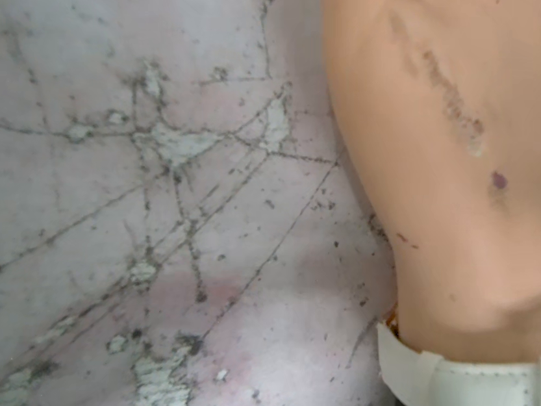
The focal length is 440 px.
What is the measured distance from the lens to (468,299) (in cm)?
9.9

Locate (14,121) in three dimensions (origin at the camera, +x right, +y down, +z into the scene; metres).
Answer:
(-0.052, -0.016, 0.105)

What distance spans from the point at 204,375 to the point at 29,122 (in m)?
0.07

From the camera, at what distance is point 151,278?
11.7 centimetres

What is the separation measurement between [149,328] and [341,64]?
0.252 feet

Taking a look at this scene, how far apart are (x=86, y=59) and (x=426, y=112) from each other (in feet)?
0.25

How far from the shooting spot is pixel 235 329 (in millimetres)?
125

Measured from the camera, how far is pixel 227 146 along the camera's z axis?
0.12 metres

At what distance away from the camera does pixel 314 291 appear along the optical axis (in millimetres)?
131

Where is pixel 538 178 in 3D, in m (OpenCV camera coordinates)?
(0.067, -0.006, 0.099)

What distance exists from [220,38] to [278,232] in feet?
0.16

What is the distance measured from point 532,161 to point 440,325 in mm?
45

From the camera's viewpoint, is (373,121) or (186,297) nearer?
(373,121)

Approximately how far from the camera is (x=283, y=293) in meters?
0.13

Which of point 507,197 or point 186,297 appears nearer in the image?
point 507,197

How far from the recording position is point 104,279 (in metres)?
0.11

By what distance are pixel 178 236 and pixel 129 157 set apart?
2.1 cm

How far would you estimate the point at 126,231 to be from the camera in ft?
0.37

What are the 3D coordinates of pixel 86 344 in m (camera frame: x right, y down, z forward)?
(-0.042, 0.031, 0.114)

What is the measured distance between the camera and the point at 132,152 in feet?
0.37
